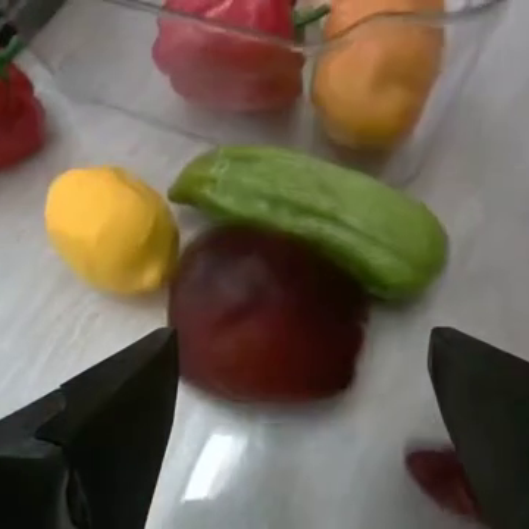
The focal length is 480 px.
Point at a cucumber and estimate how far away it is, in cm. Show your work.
Position in the image: (322, 213)
Edge pixels: (199, 156), (441, 268)
Apparent size = √((441 - 199)² + (268 - 156)²) = 267 px
Real size ≈ 11.3 cm
Depth = focal length · real size / apparent size = 480 · 11.3 / 267 = 20.3 cm
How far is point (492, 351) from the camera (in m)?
0.090
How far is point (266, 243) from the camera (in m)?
0.166
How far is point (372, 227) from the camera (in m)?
0.187
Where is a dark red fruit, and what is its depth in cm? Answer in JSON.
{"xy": [266, 312], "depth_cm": 15.3}
